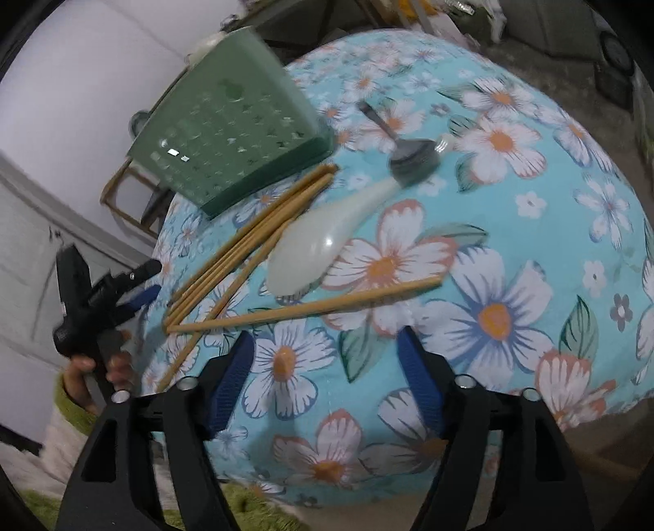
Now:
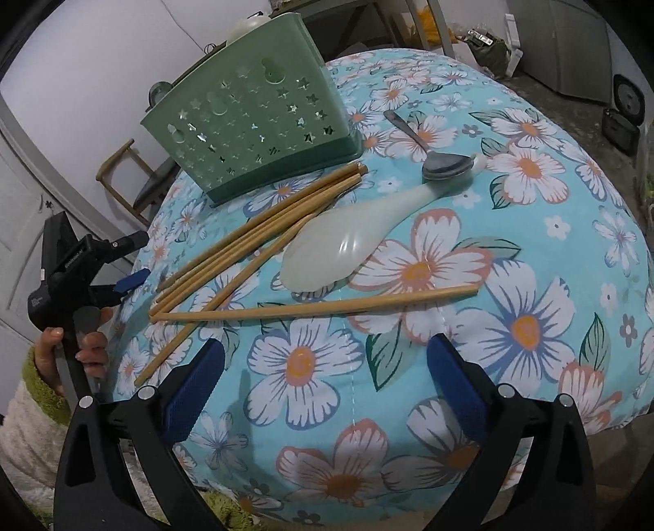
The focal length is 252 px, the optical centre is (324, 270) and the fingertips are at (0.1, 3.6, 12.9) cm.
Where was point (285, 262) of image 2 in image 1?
[270, 269]
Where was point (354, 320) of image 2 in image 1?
[327, 319]
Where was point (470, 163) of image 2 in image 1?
[433, 147]
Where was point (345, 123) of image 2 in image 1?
[313, 125]
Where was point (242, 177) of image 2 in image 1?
[228, 190]
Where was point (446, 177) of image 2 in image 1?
[410, 166]
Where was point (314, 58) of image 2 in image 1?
[270, 69]
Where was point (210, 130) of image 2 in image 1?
[190, 152]
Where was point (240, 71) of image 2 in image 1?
[203, 96]
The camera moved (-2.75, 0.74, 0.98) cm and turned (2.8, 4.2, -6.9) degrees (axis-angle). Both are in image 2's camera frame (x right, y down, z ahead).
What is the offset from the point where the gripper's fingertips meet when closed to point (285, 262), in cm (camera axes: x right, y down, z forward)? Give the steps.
Match in image 1: (270, 269)
Lens distortion: small
With the camera's turn undone = (270, 269) rotated by (-2.8, -4.2, 6.9) degrees = (250, 274)
Shift in x = 250 − 285 = -35 px
Pixels from centre = 250 − 324 = -74 px
Depth = (focal length × move right − pixels from centre × move ahead) / shift = (252 × (-2.75) − (-74) × 0.98) / (-35) = (-693 − (-72.52)) / (-35) = -620.48 / (-35) = 17.7 cm
Right of the camera = (x − centre x) × depth / focal length = (285 − 324) × 17.7 / 252 = -2.7 cm
Down from the camera = (y − centre y) × depth / focal length = (262 − 270) × 17.7 / 252 = -0.6 cm
From the fingertips = (right, down, depth) − fingertips = (-2.7, -0.6, 17.7) − (0.1, 3.6, 12.9) = (-2.8, -4.2, 4.8) cm
Between the fingers? no
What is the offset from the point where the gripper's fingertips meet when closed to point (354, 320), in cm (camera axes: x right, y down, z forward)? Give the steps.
Match in image 1: (327, 319)
Lens distortion: small
With the camera's turn undone = (327, 319) rotated by (-2.8, -4.2, 6.9) degrees = (302, 331)
Shift in x = 302 − 354 = -52 px
Pixels from centre = 302 − 324 = -22 px
Depth = (focal length × move right − pixels from centre × move ahead) / shift = (252 × (-2.75) − (-22) × 0.98) / (-52) = (-693 − (-21.56)) / (-52) = -671.44 / (-52) = 12.9 cm
Right of the camera = (x − centre x) × depth / focal length = (354 − 324) × 12.9 / 252 = 1.5 cm
Down from the camera = (y − centre y) × depth / focal length = (320 − 270) × 12.9 / 252 = 2.6 cm
From the fingertips = (right, down, depth) − fingertips = (1.5, 2.6, 12.9) − (0.1, 3.6, 12.9) = (1.4, -1.0, 0.0) cm
Between the fingers? yes
